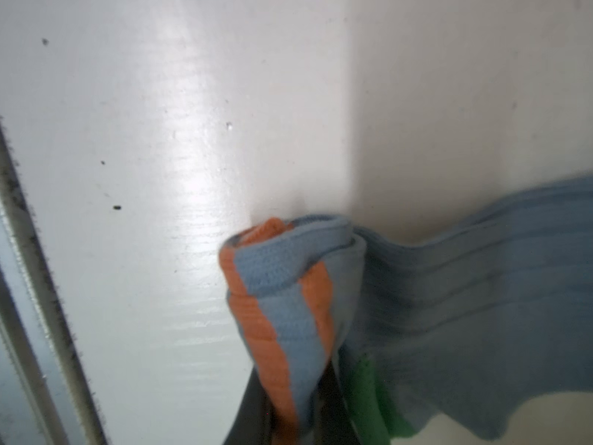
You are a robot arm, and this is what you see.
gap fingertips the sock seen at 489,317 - 3 inches.
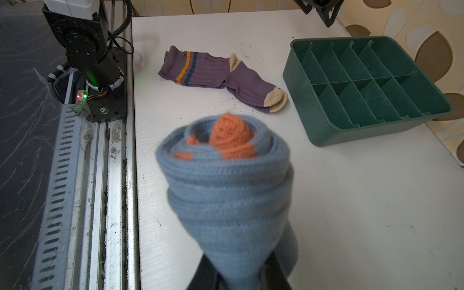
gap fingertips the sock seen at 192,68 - 16 inches.
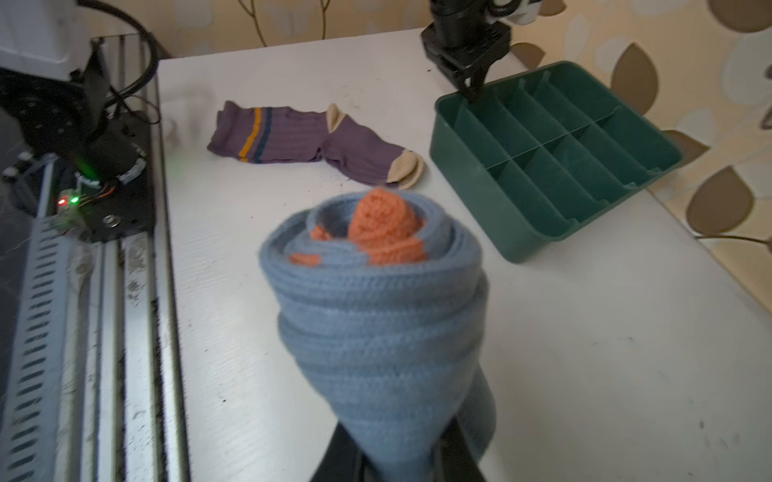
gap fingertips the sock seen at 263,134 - 17 inches.
